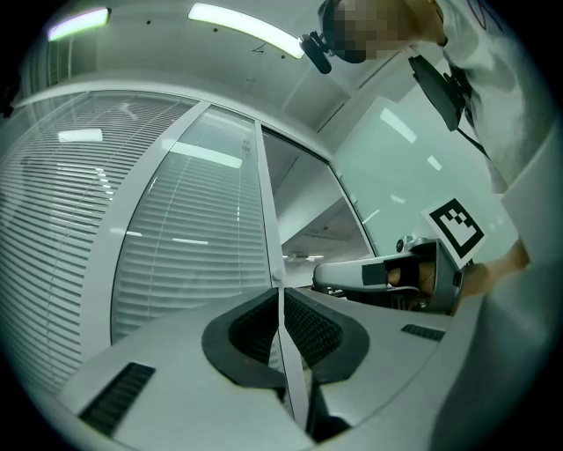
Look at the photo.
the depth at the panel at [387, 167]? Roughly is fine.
Close to 84 centimeters.
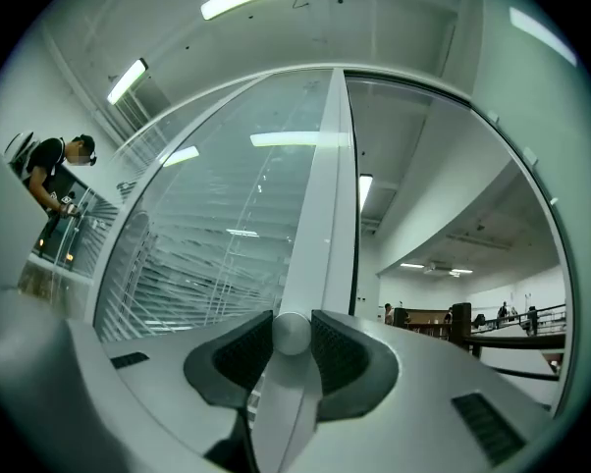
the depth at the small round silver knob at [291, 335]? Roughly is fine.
Close to 11 centimeters.
